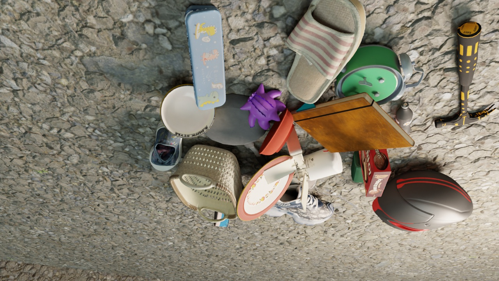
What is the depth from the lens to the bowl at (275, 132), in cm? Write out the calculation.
Edges: (287, 108), (261, 154)
Physical size parallel to the image plane ≈ 12.1 cm
Size in the image = √((287 − 261)² + (154 − 108)²) = 53 px
Focal length ≈ 360 px
Depth = focal length × physical size / size in the image = 360 × 12.1 / 53 = 82.2 cm
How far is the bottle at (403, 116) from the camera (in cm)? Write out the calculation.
Edges: (406, 101), (402, 129)
Physical size parallel to the image plane ≈ 6.5 cm
Size in the image = √((406 − 402)² + (129 − 101)²) = 28 px
Depth = focal length × physical size / size in the image = 360 × 6.5 / 28 = 83.6 cm
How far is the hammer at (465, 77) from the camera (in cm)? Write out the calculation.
Edges: (479, 24), (455, 125)
Physical size parallel to the image plane ≈ 21.3 cm
Size in the image = √((479 − 455)² + (125 − 24)²) = 104 px
Depth = focal length × physical size / size in the image = 360 × 21.3 / 104 = 73.7 cm
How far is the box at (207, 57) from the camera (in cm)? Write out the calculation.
Edges: (202, 5), (209, 108)
Physical size parallel to the image plane ≈ 19.4 cm
Size in the image = √((209 − 202)² + (108 − 5)²) = 103 px
Depth = focal length × physical size / size in the image = 360 × 19.4 / 103 = 67.8 cm
